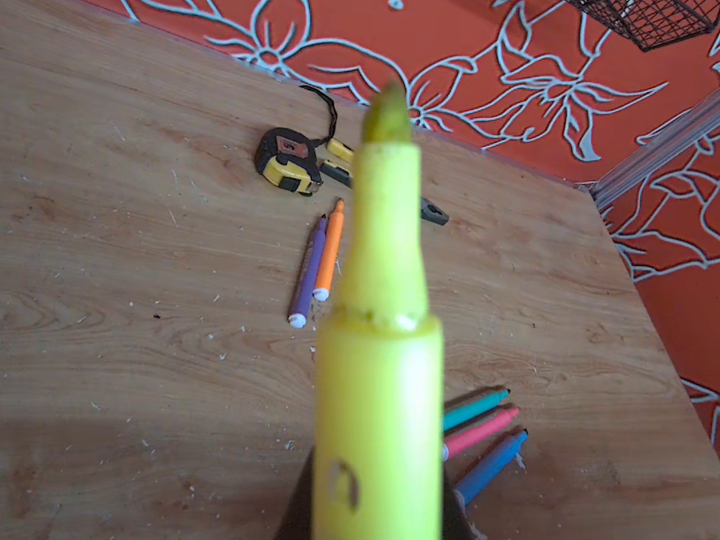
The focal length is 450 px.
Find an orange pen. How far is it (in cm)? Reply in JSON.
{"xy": [335, 216], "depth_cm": 48.5}
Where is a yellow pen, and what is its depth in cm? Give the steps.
Pixel: (399, 410)
Opposite edges: (317, 354), (442, 355)
Apparent span = sqrt((442 - 317)**2 + (355 - 354)**2) = 125 px
Physical span ~ 1.5 cm
Distance = focal length * physical span / apparent span = 450 * 1.5 / 125 = 5.4 cm
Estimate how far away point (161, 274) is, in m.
0.370
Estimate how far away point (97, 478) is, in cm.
28.0
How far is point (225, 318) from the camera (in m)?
0.376
